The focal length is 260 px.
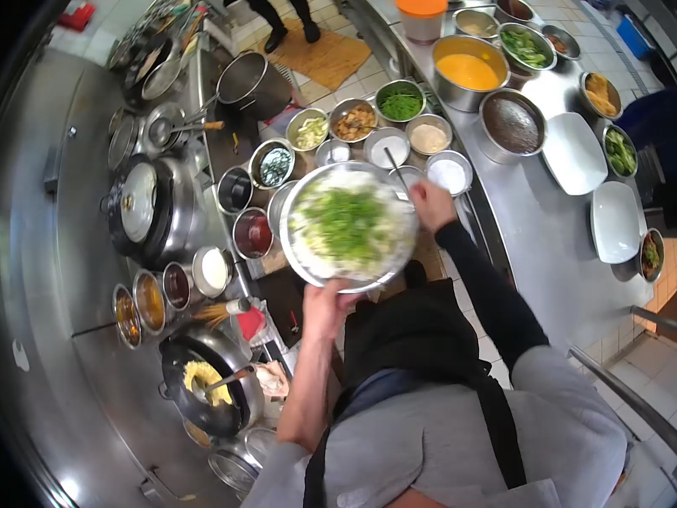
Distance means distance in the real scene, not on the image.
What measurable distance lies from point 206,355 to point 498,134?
114.8 cm

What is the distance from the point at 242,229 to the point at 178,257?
443 mm

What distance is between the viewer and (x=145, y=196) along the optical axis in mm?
804

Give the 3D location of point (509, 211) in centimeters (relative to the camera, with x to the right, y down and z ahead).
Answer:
(43.0, -10.9, 55.1)

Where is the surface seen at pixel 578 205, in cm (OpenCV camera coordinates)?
(64.2, -13.5, 46.9)

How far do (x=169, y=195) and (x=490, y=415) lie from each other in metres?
1.179

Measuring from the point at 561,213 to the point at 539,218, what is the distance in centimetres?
7.7

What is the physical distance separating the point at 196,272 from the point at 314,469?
79.4cm

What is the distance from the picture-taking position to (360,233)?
41.0 cm

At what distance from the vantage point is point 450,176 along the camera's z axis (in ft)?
2.071

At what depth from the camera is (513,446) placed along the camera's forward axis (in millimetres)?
145

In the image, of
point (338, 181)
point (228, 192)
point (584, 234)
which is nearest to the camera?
point (338, 181)

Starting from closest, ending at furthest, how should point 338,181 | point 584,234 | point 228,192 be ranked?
point 338,181
point 584,234
point 228,192

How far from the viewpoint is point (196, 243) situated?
0.989m

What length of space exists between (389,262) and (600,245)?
22.88 inches

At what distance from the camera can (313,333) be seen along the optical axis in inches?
17.73

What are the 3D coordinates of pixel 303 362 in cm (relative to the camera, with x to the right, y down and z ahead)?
(-6.6, 19.6, 44.1)

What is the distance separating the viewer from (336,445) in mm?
250

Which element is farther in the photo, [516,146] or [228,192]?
[228,192]

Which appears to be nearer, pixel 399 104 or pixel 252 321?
pixel 399 104

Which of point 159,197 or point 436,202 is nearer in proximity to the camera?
point 436,202

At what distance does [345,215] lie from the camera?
0.402 metres

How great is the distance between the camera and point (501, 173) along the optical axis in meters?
0.553
